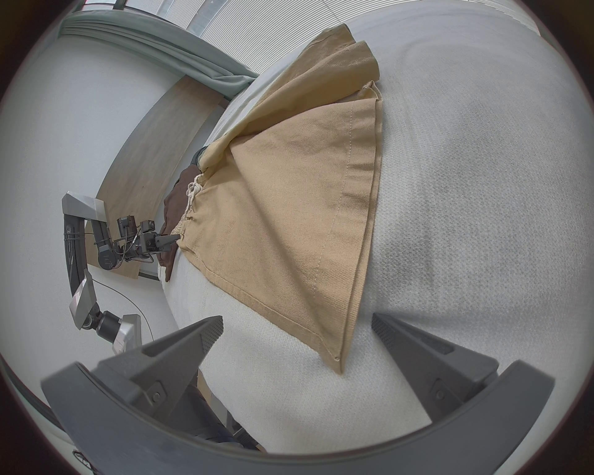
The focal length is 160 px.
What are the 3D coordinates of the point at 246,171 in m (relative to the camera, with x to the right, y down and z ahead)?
(-0.054, -0.073, 0.162)

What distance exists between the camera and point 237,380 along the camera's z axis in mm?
119

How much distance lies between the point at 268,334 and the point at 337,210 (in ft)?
0.348

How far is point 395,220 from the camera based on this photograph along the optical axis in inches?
3.15

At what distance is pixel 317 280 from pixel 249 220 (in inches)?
4.62

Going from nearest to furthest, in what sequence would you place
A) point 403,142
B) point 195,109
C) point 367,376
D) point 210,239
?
point 367,376 < point 403,142 < point 210,239 < point 195,109

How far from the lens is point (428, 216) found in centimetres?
6.8

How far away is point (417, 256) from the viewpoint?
0.221 feet

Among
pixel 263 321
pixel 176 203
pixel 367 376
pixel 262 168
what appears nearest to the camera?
pixel 367 376

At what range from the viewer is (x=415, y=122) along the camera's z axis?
0.082 metres

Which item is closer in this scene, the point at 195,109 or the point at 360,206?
the point at 360,206

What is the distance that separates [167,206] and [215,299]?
1.744ft

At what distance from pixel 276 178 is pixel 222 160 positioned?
0.637 feet

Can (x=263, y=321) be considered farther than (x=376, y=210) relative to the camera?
Yes

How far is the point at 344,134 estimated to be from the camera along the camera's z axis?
0.110m

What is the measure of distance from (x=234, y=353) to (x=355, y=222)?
162 mm

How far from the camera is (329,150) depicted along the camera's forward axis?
119 millimetres

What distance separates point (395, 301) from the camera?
0.068 meters

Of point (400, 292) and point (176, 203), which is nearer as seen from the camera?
point (400, 292)

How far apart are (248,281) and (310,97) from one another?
0.206 meters

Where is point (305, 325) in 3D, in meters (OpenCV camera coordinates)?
(0.006, 0.056, 0.096)

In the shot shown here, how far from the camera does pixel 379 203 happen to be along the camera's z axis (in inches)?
3.52

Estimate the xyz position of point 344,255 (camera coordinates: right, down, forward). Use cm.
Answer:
(2.7, 1.0, 8.8)
